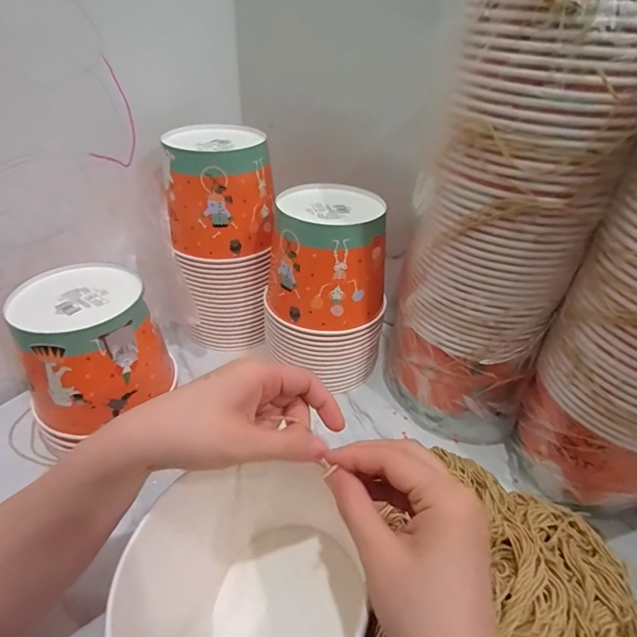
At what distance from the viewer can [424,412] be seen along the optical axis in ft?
1.687

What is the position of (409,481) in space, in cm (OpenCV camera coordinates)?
(4.9, 8.8, 22.5)

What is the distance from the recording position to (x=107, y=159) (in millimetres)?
533

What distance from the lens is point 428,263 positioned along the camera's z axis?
422 millimetres

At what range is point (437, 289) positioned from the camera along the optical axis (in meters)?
0.427

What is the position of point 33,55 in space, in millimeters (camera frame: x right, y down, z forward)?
(-309, -285, 449)

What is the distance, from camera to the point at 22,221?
487 mm

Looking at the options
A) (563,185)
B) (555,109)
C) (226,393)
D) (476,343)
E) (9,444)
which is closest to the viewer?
(226,393)

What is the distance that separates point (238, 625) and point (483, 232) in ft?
1.286

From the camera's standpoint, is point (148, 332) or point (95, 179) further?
point (95, 179)

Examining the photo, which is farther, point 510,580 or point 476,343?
point 476,343

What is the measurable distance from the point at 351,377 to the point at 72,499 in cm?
37.2

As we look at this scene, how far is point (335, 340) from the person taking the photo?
0.542 metres

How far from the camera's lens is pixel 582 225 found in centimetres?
34.8

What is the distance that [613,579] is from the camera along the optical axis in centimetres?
31.6

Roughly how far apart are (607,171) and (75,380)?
51.0 centimetres

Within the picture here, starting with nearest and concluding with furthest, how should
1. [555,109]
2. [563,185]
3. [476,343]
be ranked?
[555,109]
[563,185]
[476,343]

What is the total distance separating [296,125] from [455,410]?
498mm

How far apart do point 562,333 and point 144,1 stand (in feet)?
1.930

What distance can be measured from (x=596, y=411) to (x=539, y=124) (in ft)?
0.812

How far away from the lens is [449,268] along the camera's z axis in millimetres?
408

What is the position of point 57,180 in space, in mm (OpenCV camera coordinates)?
(-316, -167, 502)
